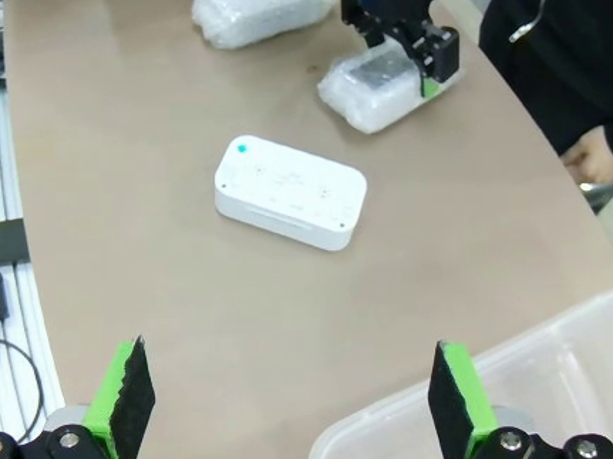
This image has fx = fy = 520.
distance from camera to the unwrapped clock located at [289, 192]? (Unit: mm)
I'd estimate 460mm.
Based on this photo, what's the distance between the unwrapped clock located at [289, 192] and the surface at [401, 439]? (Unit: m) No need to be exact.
Around 0.24m.
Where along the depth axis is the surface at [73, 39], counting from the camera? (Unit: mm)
It's roughly 573mm from the lens.
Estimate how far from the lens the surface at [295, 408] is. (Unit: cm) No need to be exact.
The surface at [295, 408] sits about 42cm away.
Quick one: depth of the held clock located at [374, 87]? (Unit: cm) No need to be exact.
The depth is 51cm.
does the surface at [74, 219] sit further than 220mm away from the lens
yes
